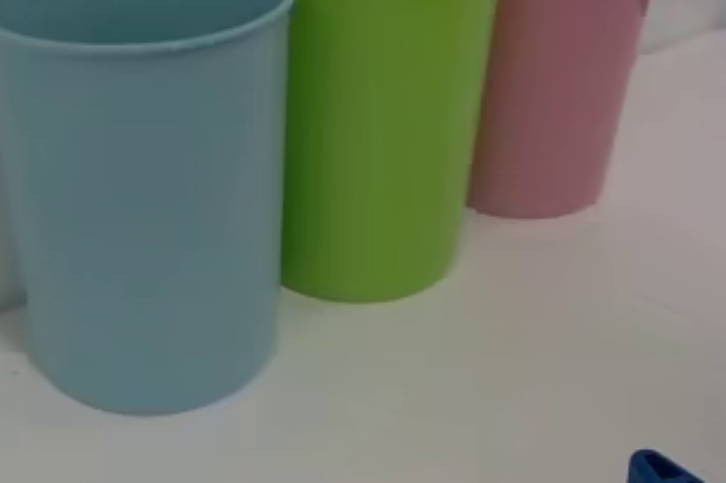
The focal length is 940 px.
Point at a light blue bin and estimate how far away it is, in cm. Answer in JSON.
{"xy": [141, 132], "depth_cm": 43.2}
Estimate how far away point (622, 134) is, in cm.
83.4
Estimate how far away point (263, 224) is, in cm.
51.6
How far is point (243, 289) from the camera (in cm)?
51.9
